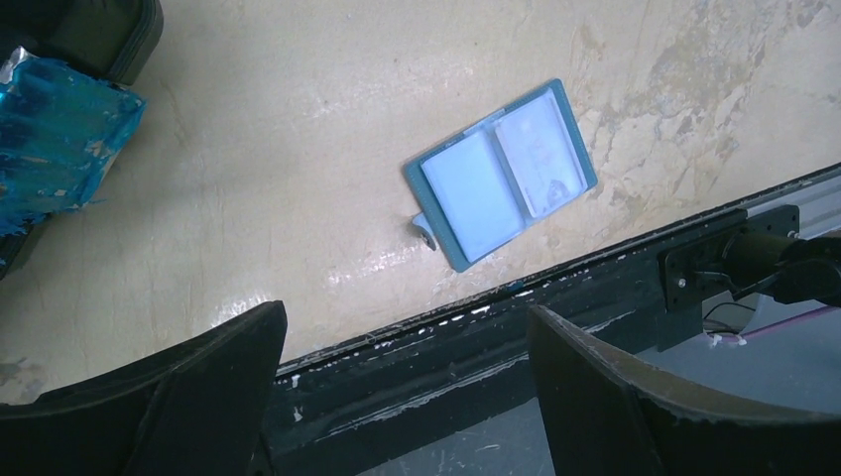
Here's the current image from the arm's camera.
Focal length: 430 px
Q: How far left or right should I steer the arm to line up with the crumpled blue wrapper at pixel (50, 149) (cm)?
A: 14 cm left.
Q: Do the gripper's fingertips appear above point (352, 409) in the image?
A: Yes.
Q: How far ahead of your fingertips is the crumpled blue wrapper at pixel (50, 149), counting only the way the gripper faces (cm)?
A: 6 cm.
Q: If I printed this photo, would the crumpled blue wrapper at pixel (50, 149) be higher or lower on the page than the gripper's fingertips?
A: Higher.
